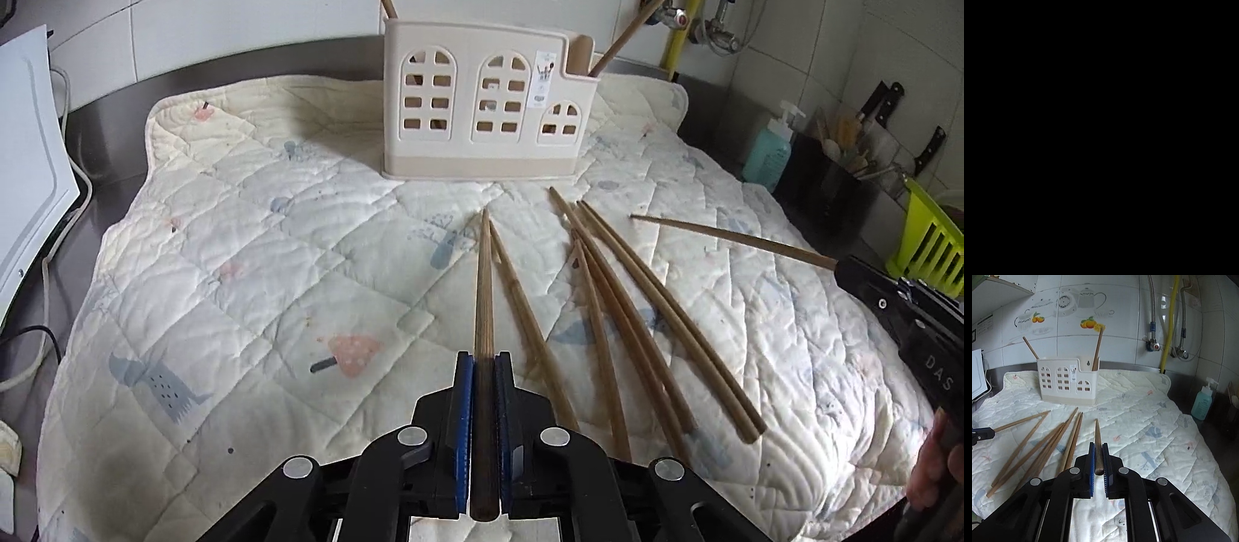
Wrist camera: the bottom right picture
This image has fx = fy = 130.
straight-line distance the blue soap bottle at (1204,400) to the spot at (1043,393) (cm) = 56.7
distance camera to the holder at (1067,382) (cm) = 35.3
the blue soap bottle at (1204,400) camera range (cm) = 35.6
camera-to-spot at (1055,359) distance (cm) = 32.0
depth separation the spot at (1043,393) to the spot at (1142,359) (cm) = 10.7
